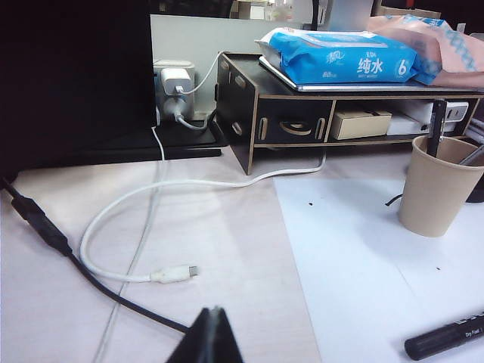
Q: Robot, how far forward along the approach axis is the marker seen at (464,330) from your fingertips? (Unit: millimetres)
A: about 110 millimetres
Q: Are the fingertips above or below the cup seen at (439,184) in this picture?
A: below
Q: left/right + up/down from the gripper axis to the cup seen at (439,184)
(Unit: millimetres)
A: 196 millimetres right, 88 millimetres down
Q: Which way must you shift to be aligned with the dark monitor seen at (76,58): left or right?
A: left
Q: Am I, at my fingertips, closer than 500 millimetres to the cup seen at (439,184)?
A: yes
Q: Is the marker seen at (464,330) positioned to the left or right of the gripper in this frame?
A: right
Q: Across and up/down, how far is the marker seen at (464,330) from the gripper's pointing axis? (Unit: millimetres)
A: 172 millimetres right, 145 millimetres down
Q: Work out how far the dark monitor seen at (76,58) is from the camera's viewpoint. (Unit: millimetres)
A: about 338 millimetres
